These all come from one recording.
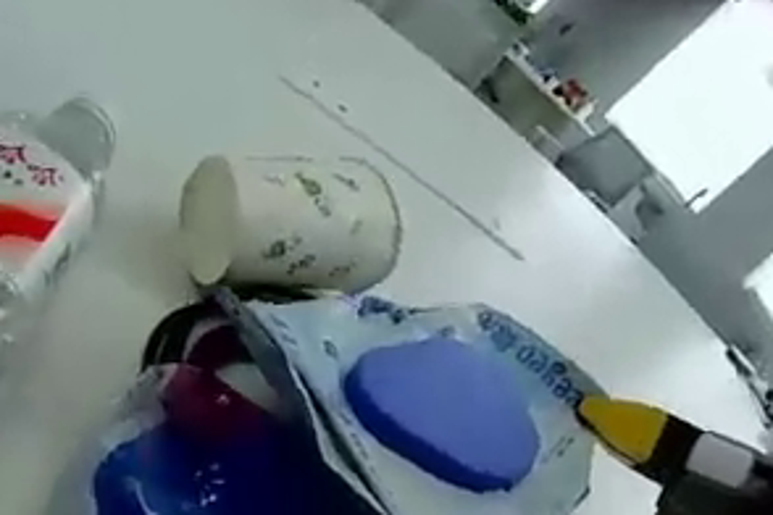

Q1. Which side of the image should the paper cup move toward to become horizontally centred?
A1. right

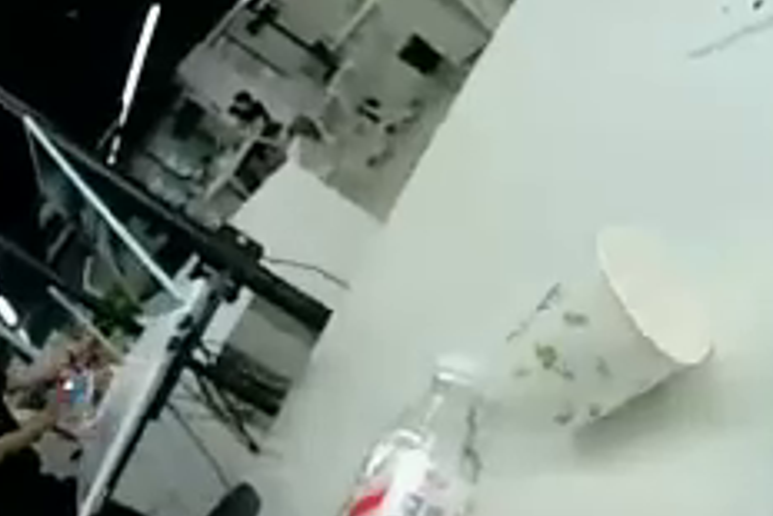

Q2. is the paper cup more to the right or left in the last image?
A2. right

